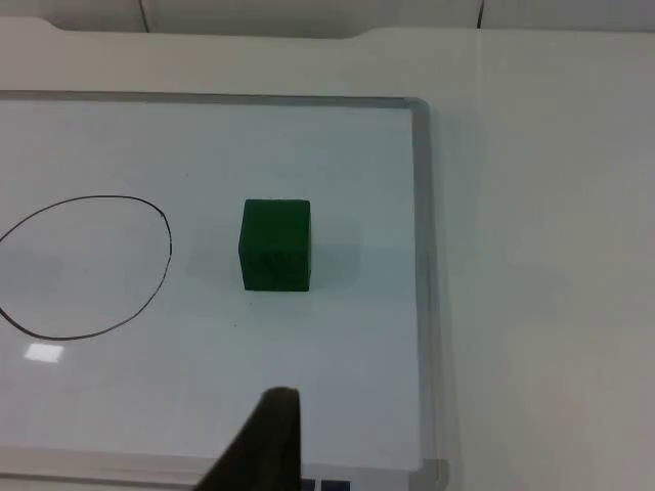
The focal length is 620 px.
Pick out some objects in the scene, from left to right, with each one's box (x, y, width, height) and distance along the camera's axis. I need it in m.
- whiteboard: [0, 98, 422, 372], 0.430 m
- green cube: [238, 199, 73, 93], 0.435 m

